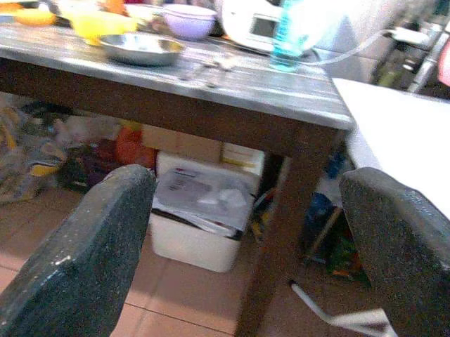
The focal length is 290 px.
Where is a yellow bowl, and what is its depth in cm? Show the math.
Location: (89, 24)
Endpoints: (73, 28), (136, 28)
Size in pixels = 136 − 73 = 63 px
Real size ≈ 12.9 cm
Depth = focal length × real size ÷ size in pixels = 290 × 12.9 ÷ 63 = 59.4 cm
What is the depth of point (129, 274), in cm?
7.8
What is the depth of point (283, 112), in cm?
43.8
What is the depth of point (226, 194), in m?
0.934
